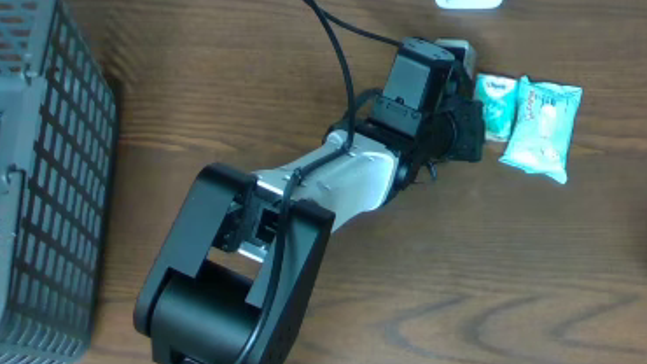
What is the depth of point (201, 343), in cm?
50.6
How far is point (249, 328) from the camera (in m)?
0.502
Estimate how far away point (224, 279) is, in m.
0.524
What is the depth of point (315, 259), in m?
0.523
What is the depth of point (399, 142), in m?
0.715
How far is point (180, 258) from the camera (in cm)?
51.1
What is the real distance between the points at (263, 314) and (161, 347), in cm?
7.5
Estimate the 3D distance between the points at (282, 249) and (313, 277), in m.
0.040
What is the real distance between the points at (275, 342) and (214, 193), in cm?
10.3
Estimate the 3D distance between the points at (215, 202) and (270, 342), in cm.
9.6
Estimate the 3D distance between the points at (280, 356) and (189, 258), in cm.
9.0
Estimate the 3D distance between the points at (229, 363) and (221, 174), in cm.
12.2
